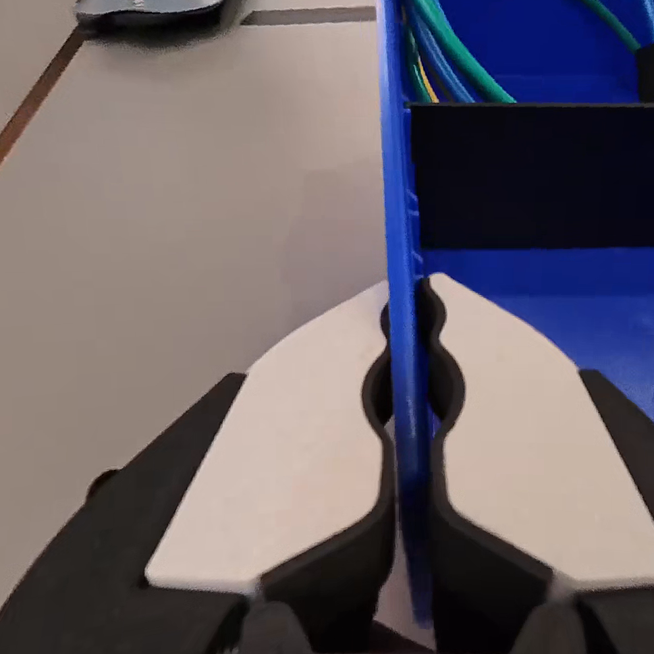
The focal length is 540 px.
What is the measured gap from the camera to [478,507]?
6.9 cm

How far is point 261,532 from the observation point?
0.232ft

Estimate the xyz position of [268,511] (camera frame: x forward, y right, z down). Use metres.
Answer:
(0.073, -0.007, 0.024)

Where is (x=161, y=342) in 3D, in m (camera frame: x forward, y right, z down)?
(0.277, -0.074, 0.008)

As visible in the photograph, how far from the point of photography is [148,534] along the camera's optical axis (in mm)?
73

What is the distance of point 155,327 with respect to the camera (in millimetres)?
283

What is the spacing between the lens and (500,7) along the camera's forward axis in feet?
0.89

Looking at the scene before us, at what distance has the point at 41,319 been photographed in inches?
11.77

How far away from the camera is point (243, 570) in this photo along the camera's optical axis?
0.07 metres

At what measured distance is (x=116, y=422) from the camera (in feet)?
0.84

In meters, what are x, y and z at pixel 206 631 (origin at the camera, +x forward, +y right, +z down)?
(0.061, -0.012, 0.033)

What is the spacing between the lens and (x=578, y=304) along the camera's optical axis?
21.6 centimetres
